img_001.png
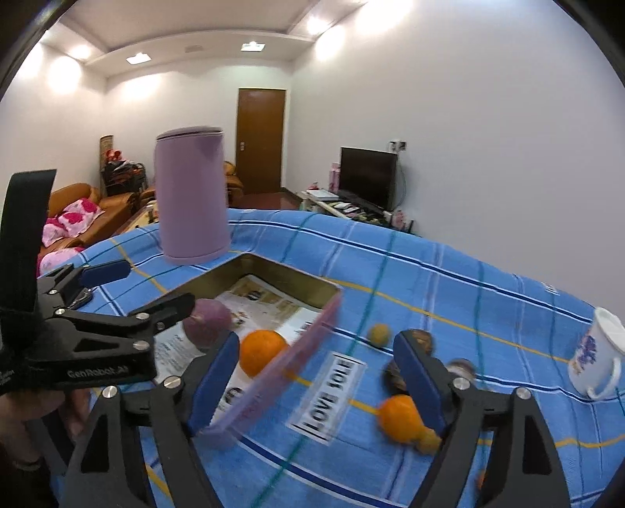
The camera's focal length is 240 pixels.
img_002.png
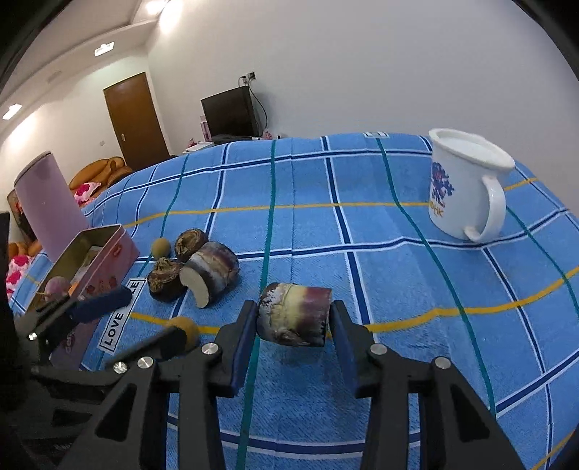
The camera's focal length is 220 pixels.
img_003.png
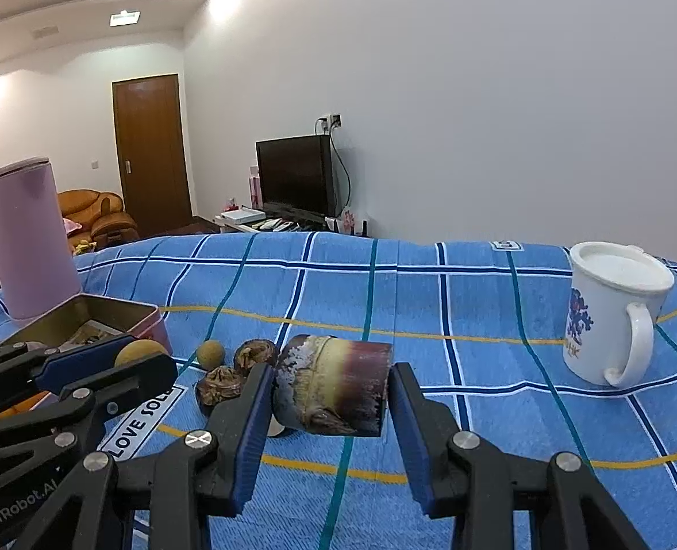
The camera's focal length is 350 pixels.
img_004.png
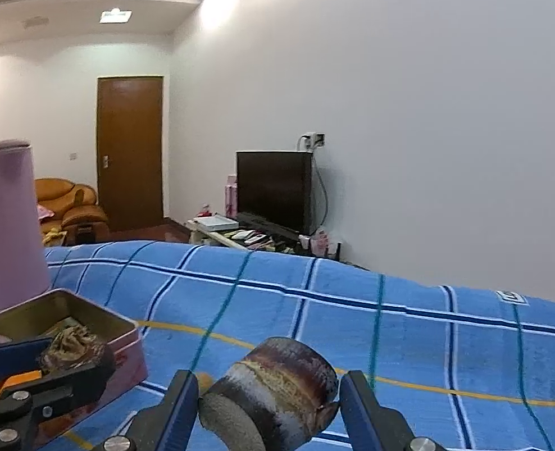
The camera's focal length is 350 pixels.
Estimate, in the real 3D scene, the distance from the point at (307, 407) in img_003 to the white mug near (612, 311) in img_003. Roughly 0.229 m
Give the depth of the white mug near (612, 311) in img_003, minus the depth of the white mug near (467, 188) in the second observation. 0.051 m
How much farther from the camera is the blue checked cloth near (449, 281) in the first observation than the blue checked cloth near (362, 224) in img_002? 0.093 m
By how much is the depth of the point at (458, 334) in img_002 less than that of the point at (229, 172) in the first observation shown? 3.247 m
